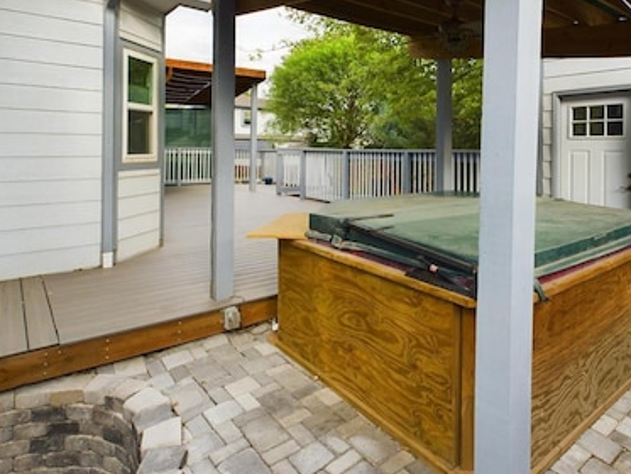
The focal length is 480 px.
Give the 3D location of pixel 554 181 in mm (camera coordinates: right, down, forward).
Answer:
(2786, -643, 5238)

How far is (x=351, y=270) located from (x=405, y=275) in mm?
446

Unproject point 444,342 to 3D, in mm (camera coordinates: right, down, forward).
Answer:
(541, 438, 1938)

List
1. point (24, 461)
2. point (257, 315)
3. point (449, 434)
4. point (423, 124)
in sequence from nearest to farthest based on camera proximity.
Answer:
point (449, 434) < point (24, 461) < point (257, 315) < point (423, 124)

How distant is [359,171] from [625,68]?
527cm

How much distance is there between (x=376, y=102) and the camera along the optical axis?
14.0 m

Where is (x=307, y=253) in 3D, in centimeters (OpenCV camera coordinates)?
(-3, 10, 295)

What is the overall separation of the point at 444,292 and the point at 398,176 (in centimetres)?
685

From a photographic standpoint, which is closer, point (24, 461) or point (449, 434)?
point (449, 434)

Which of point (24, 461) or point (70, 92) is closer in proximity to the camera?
point (24, 461)

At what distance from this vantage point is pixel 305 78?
546 inches

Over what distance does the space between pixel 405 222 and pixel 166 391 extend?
5.25 feet

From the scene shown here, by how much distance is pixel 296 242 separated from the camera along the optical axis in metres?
3.04

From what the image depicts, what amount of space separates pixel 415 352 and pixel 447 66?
10.6ft

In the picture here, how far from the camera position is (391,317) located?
2233mm

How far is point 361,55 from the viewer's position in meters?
13.0

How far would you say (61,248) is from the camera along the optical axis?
458cm

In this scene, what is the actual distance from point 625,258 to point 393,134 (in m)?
12.3

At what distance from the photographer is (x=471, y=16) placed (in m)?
3.69

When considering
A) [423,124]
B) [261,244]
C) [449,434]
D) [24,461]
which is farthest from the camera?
[423,124]

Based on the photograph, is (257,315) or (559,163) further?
(559,163)

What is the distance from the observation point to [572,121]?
507 centimetres

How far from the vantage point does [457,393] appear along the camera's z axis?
1.90m
